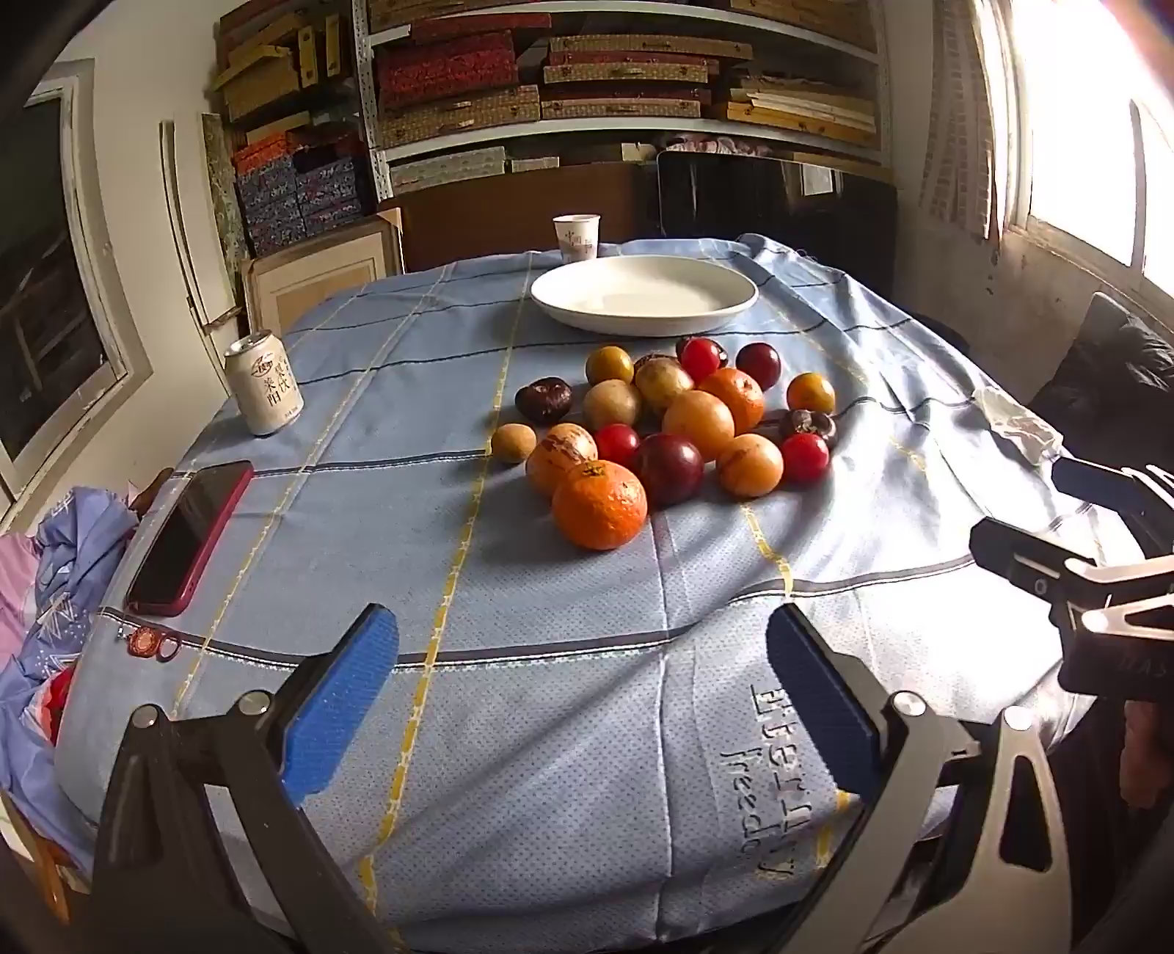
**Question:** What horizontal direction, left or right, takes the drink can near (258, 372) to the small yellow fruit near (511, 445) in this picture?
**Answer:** right

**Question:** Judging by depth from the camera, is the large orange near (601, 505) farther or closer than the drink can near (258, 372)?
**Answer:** closer

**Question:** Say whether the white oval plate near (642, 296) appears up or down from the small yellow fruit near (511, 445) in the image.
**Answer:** up

